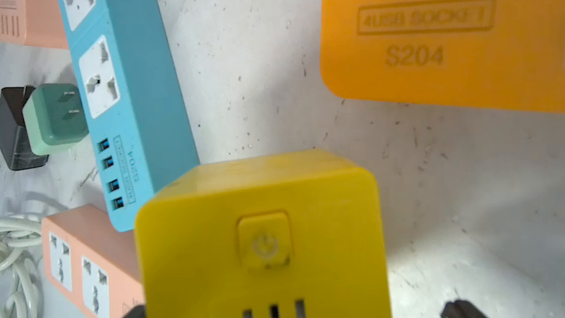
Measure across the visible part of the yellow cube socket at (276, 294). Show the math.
Real span ≈ 5.3 cm
Edges: (146, 312), (387, 280)
Span in the image = √((387 − 146)² + (312 − 280)²) = 243 px
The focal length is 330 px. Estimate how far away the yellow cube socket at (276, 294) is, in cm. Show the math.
Distance from the camera = focal length × real span / span in the image = 330 × 5.3 / 243 = 7.2 cm
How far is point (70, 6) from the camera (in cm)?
18.7
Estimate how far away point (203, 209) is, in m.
0.072
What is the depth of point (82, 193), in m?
0.275
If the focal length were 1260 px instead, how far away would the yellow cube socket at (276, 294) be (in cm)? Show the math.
Distance from the camera = focal length × real span / span in the image = 1260 × 5.3 / 243 = 27.5 cm
